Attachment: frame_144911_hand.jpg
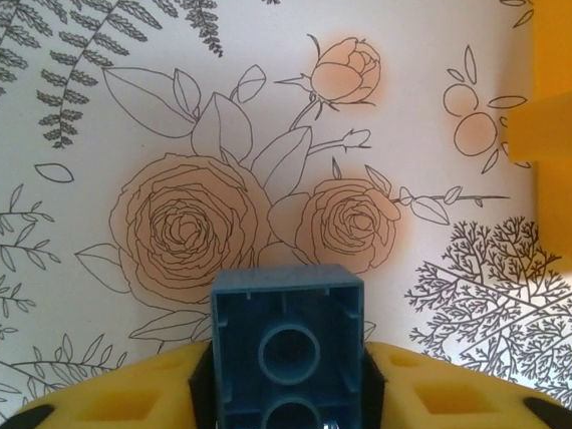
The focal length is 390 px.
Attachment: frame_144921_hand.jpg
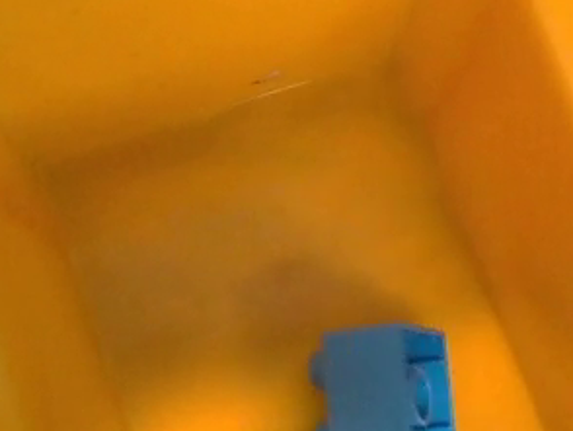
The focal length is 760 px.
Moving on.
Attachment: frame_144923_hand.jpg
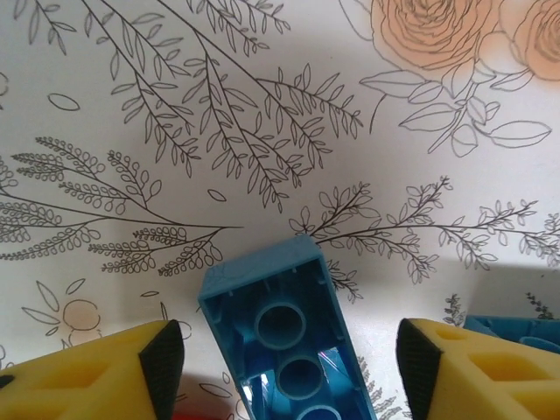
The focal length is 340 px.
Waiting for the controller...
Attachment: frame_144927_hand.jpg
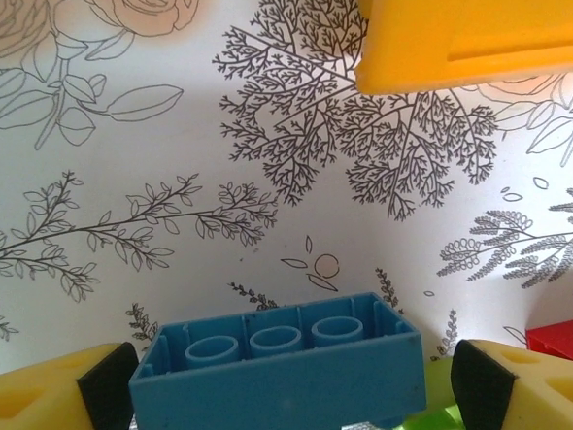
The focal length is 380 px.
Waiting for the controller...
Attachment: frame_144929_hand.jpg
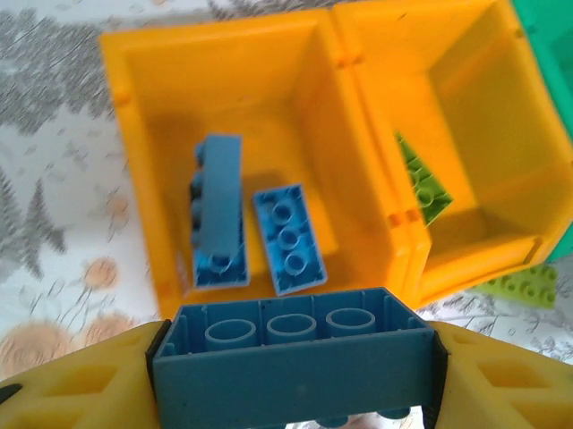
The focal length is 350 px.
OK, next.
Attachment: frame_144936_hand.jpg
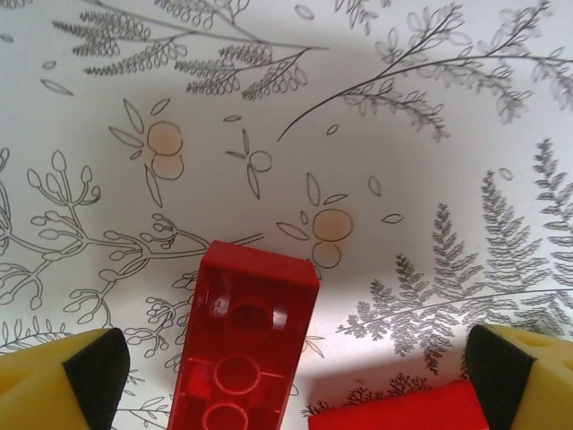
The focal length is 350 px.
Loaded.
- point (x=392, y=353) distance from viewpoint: 12.2 cm
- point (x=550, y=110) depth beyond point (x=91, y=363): 2.9 cm
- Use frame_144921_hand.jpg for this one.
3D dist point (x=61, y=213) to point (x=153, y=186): 2.4 cm
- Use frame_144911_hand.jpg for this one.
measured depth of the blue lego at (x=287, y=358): 8.9 cm
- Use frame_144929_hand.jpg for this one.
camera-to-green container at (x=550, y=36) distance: 21.7 cm
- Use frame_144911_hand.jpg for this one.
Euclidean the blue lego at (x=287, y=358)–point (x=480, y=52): 9.4 cm
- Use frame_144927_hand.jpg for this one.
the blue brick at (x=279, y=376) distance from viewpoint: 7.8 cm
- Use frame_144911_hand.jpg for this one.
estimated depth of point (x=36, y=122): 9.4 cm
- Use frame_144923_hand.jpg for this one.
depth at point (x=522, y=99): 10.5 cm
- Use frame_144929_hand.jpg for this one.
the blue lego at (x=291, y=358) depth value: 7.5 cm
